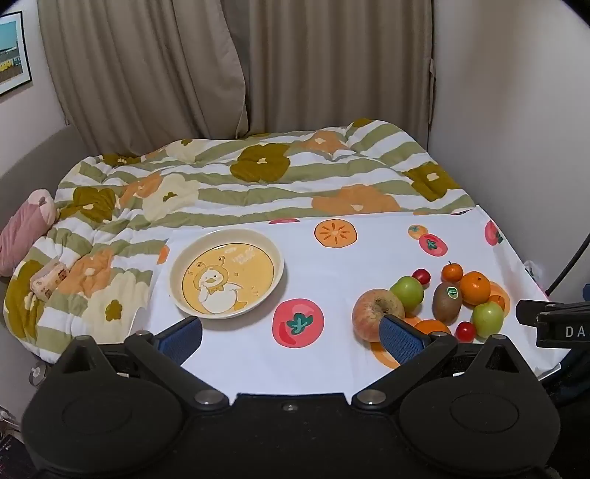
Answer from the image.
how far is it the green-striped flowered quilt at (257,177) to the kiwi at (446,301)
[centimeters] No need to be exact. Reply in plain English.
The segment joining the green-striped flowered quilt at (257,177) and the kiwi at (446,301) has a length of 86 centimetres.
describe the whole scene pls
A gripper with two black jaws and blue inner pads is over a bed in a room with closed curtains. On the bed, a white cloth with printed produce holds a round plate with a cartoon on it and a pile of fruit. The bedding underneath is striped and floral.
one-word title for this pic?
Fruit
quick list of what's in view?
A gripper, a round cartoon plate, a pile of fruit, a printed white cloth, a floral quilt, curtains, a pink cushion-like item and part of a framed picture.
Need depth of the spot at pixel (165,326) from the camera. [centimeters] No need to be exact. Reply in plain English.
Measured from the camera, the spot at pixel (165,326) is 40 centimetres away.
